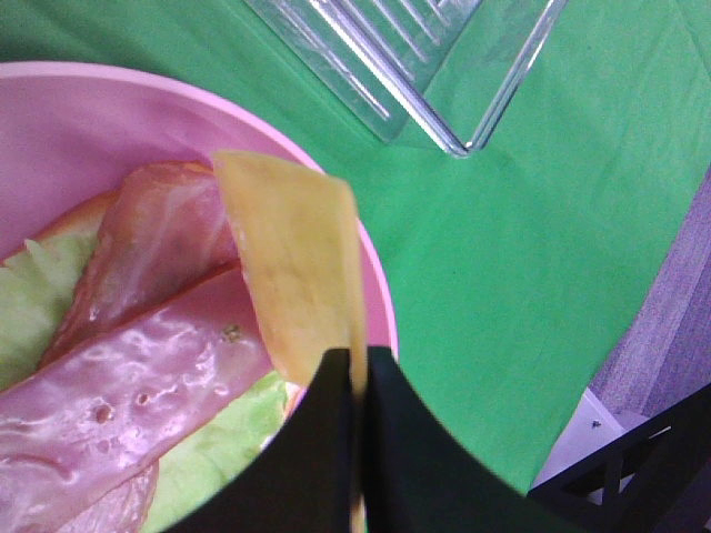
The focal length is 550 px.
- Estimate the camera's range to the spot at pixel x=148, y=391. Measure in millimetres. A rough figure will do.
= 157
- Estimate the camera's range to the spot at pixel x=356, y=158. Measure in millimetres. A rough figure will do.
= 230
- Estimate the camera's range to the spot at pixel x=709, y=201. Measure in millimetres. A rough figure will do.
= 1659
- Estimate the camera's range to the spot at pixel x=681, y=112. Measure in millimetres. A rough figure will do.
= 370
